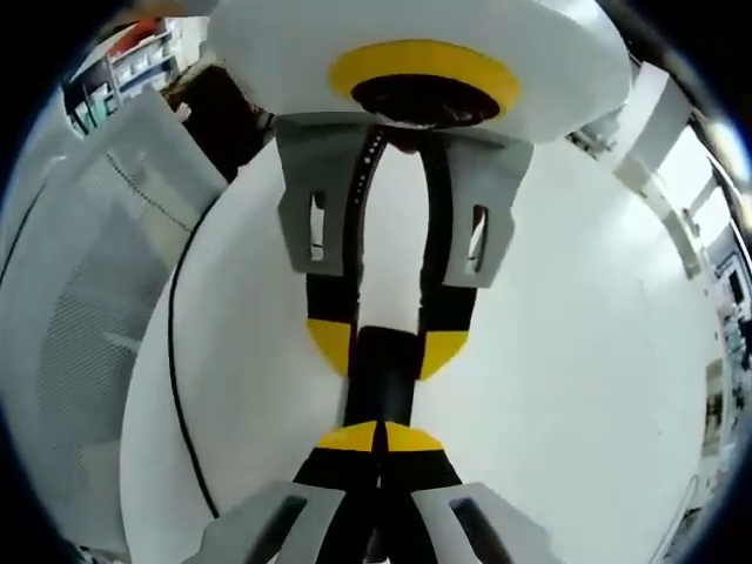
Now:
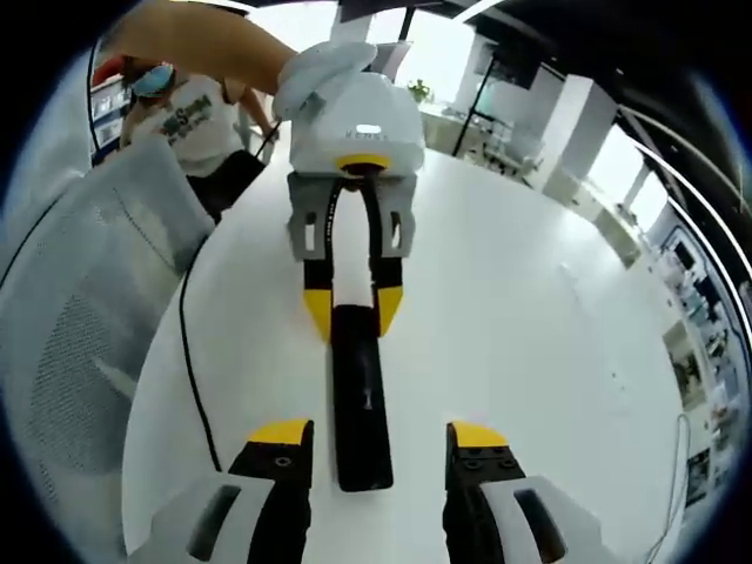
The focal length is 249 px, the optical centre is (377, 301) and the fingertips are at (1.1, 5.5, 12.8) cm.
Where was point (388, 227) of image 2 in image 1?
[464, 232]
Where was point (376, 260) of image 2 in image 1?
[433, 282]
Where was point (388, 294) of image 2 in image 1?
[444, 337]
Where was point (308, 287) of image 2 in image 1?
[312, 315]
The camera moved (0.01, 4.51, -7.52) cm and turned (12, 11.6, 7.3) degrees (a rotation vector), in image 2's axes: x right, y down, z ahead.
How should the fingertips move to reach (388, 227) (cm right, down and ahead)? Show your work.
Match in image 1: (464, 232)
Lens distortion: small
Without the rotation = (464, 232) rotated by (-12, -11.6, -7.3) degrees = (403, 281)
Disparity in y = 281 - 227 = 54 px
Pixels from centre = 281 - 301 = -20 px
Depth = (focal length * move down - pixels from centre * move ahead) / disparity = (249 * 4.51 - (-20) * (-7.52)) / 54 = (1122.99 - 150.4) / 54 = 972.59 / 54 = 18.0 cm
Right of the camera: about 0.8 cm
Down from the camera: about -5.6 cm
Offset = (right, down, depth) - fingertips = (0.8, -5.6, 18.0) - (1.1, 5.5, 12.8) = (-0.3, -11.1, 5.2) cm
Is that point where the fingertips would close? no
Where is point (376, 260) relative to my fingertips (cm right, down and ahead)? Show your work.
Match in image 1: (433, 282)
Lens distortion: small
Without the rotation = (433, 282) rotated by (-12, -11.6, -7.3) degrees = (382, 331)
Disparity in y = 331 - 260 = 71 px
Pixels from centre = 331 - 301 = 30 px
Depth = (focal length * move down - pixels from centre * move ahead) / disparity = (249 * 4.51 - 30 * (-7.52)) / 71 = (1122.99 - (-225.6)) / 71 = 1348.59 / 71 = 19.0 cm
Right of the camera = (x - centre x) * depth / focal length = (376 - 377) * 19.0 / 249 = -0.1 cm
Down from the camera = (y - centre y) * depth / focal length = (260 - 301) * 19.0 / 249 = -3.1 cm
Offset = (right, down, depth) - fingertips = (-0.1, -3.1, 19.0) - (1.1, 5.5, 12.8) = (-1.2, -8.6, 6.2) cm
Is that point where the fingertips would close? no
